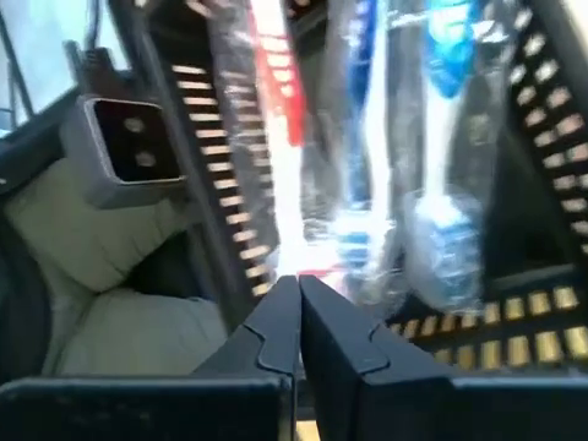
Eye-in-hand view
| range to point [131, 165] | 17.4 centimetres |
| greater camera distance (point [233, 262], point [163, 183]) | point [163, 183] |
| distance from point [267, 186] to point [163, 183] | 8.1 centimetres |
